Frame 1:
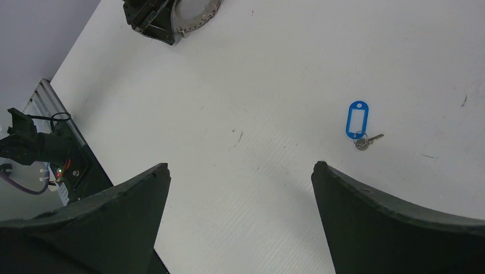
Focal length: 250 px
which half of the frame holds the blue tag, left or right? right
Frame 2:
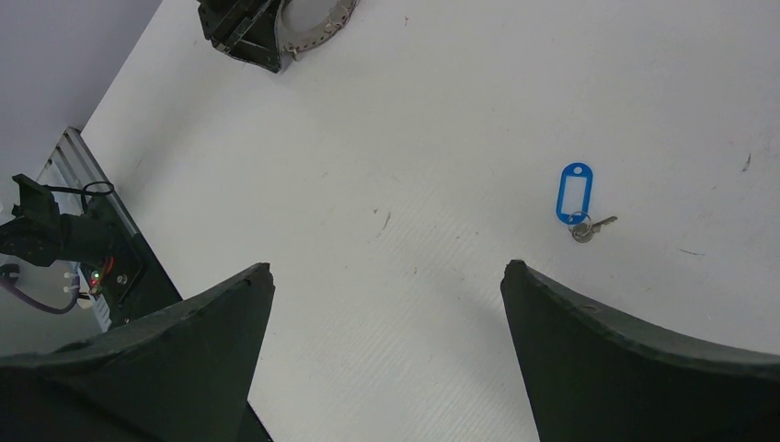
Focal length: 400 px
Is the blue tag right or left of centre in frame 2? right
